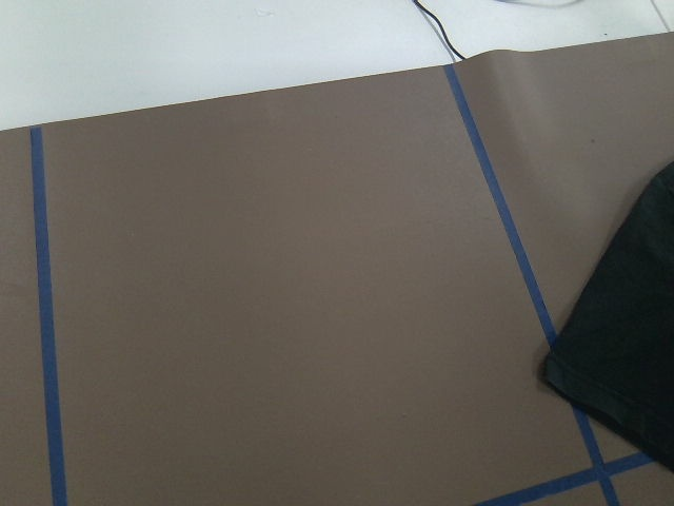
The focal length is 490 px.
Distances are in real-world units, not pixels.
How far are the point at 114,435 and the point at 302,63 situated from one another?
1.384 ft

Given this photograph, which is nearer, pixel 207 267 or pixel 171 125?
pixel 207 267

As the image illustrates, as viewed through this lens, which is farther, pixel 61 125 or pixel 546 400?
pixel 61 125

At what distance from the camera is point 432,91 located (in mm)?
492

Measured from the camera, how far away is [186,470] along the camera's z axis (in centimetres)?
35.8

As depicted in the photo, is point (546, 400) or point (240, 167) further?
point (240, 167)

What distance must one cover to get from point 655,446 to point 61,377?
473 mm

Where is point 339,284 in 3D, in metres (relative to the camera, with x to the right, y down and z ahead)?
(0.002, 0.024, 0.416)

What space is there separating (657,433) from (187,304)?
1.304ft

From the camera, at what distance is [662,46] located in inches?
21.39

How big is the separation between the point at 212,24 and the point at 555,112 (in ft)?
1.281

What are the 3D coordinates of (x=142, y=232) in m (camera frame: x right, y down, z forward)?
(-0.165, -0.020, 0.415)

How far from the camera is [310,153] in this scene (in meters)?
0.455

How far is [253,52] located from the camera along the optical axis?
554 mm

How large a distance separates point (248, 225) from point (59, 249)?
15.5 centimetres

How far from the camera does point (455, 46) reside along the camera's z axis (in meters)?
0.626

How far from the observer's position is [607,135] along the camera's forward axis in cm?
49.5

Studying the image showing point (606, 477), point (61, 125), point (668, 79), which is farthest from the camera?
point (668, 79)

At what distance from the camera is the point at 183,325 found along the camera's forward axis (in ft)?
1.288

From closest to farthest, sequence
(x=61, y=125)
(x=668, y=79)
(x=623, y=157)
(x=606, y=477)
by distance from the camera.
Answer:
(x=606, y=477) → (x=61, y=125) → (x=623, y=157) → (x=668, y=79)

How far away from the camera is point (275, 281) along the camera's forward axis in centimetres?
41.2

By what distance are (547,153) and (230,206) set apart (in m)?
0.310

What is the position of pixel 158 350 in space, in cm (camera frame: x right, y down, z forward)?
(-14.0, 7.4, 38.4)
